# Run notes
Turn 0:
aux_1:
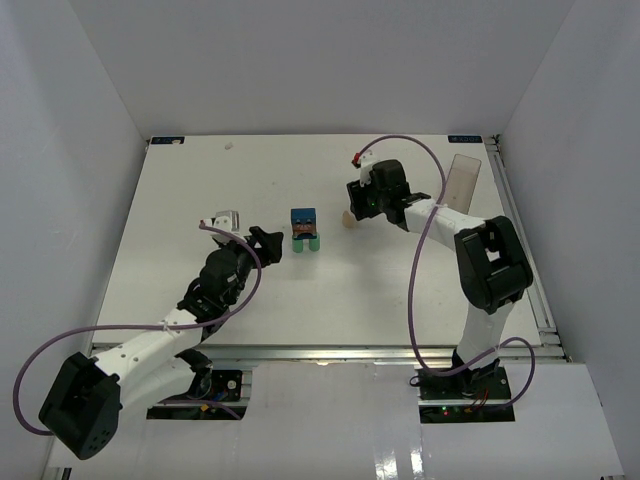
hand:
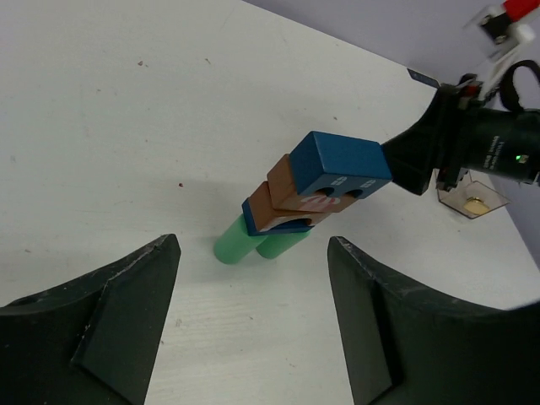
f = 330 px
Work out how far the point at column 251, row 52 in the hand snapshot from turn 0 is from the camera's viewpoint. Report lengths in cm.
Approximately 48.8 centimeters.
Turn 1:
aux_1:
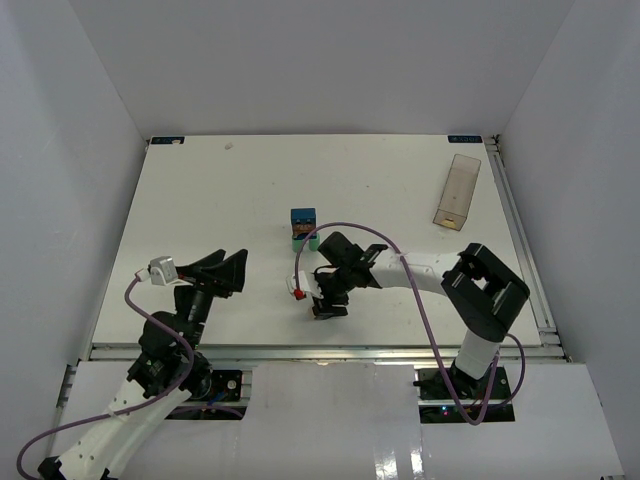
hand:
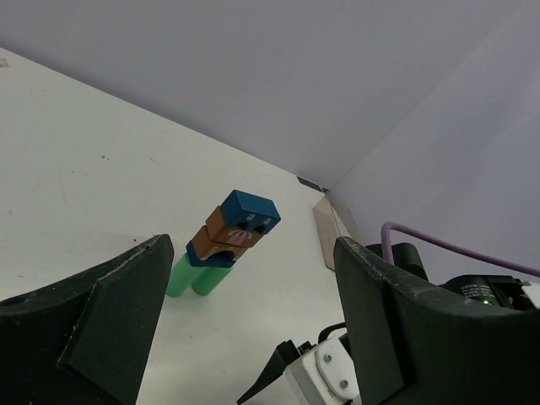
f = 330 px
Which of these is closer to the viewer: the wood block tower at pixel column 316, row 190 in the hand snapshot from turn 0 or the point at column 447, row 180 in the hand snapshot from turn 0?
The wood block tower at pixel column 316, row 190 in the hand snapshot from turn 0.
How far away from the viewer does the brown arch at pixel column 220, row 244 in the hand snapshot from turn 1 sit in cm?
Approximately 37.4 centimeters.
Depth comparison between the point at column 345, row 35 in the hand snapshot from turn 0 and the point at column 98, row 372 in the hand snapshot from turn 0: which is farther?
The point at column 345, row 35 in the hand snapshot from turn 0.
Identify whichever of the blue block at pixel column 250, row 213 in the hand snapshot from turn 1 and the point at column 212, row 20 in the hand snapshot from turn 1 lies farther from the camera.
The point at column 212, row 20 in the hand snapshot from turn 1.
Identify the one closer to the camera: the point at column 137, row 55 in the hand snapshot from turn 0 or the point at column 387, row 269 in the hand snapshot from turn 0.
The point at column 387, row 269 in the hand snapshot from turn 0.
